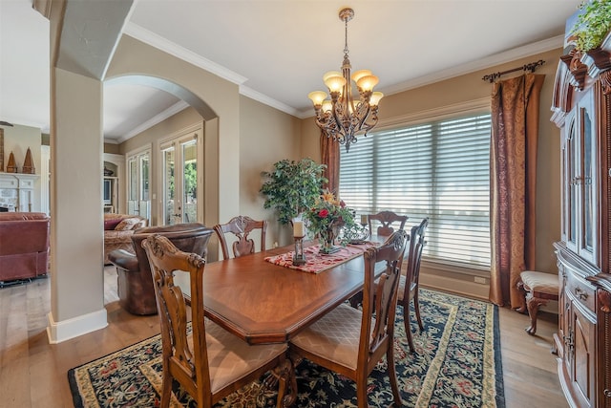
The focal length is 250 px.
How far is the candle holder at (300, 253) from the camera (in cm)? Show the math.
Edge pixels: (300, 236), (299, 266)
Actual size ~ 21.8 cm
Size in pixels = sqrt((300 - 299)**2 + (266 - 236)**2) = 30 px
Depth = focal length * actual size / size in pixels = 250 * 21.8 / 30 = 181.7 cm
